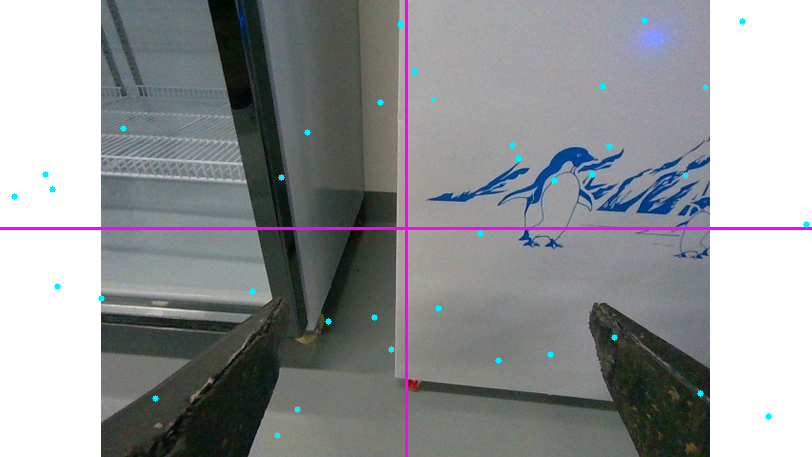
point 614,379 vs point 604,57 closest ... Point 614,379
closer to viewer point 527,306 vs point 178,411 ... Point 178,411
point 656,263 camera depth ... 16.2 inches
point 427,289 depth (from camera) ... 18.5 inches
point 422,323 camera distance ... 20.0 inches
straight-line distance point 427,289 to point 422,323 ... 2.5 inches
